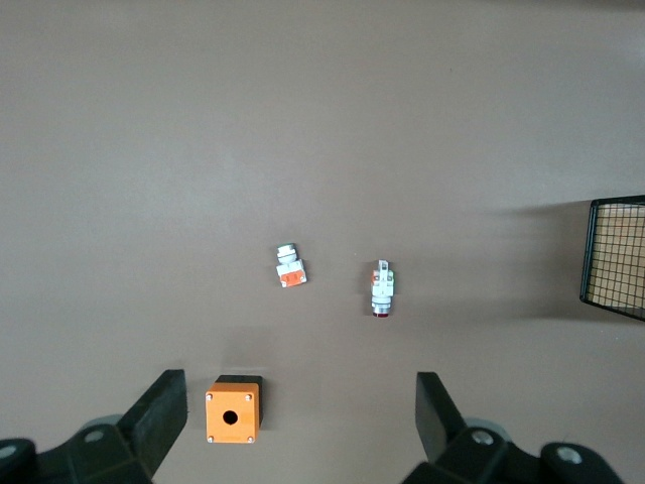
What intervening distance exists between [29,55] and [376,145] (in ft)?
1.811

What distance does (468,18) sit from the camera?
1.893 feet

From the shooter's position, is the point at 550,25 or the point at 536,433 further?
the point at 536,433

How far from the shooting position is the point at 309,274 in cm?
61.0

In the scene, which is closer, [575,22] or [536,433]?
[575,22]

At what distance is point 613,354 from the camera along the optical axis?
23.75 inches

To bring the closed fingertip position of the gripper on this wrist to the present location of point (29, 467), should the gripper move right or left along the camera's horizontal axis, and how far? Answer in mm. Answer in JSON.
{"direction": "left", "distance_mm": 64}

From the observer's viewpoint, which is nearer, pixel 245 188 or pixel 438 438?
pixel 438 438

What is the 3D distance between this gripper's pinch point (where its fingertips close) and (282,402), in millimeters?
502

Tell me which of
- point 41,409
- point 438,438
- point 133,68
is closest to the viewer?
point 438,438

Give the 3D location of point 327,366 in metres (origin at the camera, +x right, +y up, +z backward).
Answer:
(0.002, -0.191, -0.620)

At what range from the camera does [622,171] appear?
58.5 centimetres

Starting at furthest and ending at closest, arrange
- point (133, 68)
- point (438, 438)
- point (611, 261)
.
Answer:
point (133, 68) > point (611, 261) > point (438, 438)

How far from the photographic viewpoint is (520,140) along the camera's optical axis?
0.587 metres

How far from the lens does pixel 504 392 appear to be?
2.011 ft

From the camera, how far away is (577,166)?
1.924 ft

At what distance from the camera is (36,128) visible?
606mm

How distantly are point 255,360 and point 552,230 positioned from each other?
50.5cm

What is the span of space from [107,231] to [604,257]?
2.482ft

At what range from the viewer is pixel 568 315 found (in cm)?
60.2

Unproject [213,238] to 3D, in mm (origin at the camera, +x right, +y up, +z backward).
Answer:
(-176, 12, -610)

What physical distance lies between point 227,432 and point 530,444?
18.71 inches

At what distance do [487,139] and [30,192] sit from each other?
2.349 feet

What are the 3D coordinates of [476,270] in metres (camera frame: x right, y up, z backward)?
(0.233, -0.038, -0.602)

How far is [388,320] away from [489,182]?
262 mm

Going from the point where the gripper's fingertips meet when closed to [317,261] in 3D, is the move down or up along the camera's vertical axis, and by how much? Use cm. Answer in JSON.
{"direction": "up", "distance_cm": 3.8}

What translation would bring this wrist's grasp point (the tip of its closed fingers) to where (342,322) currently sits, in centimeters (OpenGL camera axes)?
(3.6, -5.7, -45.0)
